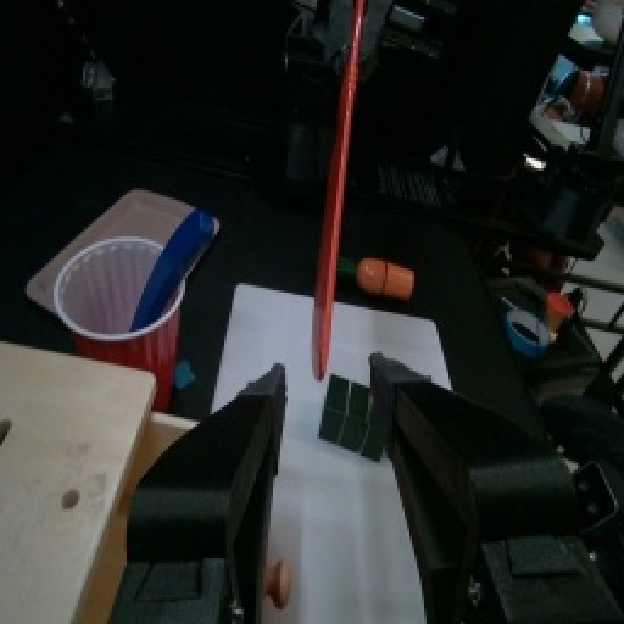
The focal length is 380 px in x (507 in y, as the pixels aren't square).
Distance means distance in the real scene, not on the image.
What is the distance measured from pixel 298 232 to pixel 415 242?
21.0 cm

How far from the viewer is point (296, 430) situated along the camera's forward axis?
375 mm

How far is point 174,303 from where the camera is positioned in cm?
31.1

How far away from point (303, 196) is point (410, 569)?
0.467 meters

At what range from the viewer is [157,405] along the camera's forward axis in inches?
12.94

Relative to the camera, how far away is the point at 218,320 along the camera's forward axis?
0.453 metres

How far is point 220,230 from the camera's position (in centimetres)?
56.9

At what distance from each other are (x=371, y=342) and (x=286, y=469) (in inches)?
7.20

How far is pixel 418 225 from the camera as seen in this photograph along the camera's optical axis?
696 mm

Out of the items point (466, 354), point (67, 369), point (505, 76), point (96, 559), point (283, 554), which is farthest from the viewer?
point (505, 76)

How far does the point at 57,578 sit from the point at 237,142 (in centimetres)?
69.6

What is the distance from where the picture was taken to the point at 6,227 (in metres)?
0.485

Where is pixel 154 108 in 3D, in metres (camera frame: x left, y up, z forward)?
(0.342, 0.331, 0.803)

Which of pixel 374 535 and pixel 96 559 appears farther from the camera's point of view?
pixel 374 535

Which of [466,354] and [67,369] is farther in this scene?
[466,354]

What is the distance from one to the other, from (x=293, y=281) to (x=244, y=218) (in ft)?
0.456

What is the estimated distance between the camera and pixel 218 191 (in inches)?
25.13

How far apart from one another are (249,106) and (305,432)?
0.670 m

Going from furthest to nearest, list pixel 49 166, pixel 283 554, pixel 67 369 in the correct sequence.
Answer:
pixel 49 166 > pixel 283 554 > pixel 67 369

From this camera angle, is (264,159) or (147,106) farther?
(147,106)

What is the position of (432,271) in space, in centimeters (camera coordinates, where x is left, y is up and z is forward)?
(-19.3, 5.1, 60.9)

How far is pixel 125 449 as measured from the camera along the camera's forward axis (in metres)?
0.213

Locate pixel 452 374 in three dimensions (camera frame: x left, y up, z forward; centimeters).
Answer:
(-17.4, -5.7, 47.3)
